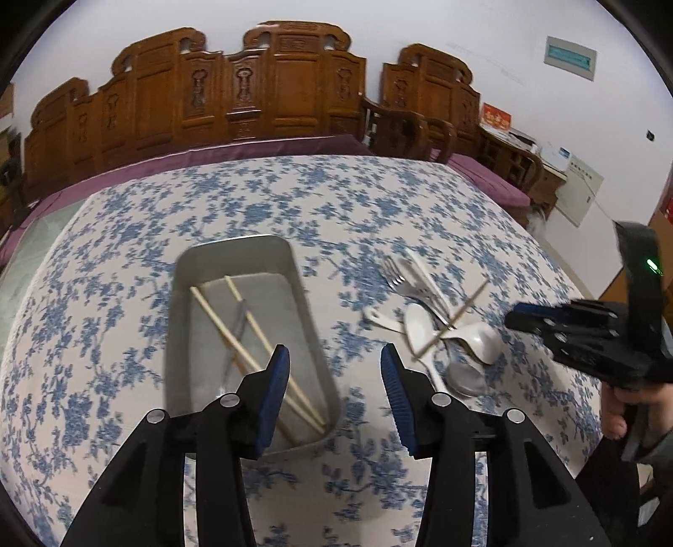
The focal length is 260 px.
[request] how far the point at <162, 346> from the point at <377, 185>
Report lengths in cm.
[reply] About 48.2 cm, straight-line.
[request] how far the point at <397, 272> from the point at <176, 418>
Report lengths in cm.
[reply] About 30.1 cm, straight-line.
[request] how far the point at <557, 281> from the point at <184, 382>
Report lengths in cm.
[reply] About 61.4 cm, straight-line.
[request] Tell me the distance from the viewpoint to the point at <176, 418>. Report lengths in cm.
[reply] 6.9 cm from the camera.
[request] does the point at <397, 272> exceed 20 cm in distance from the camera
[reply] Yes
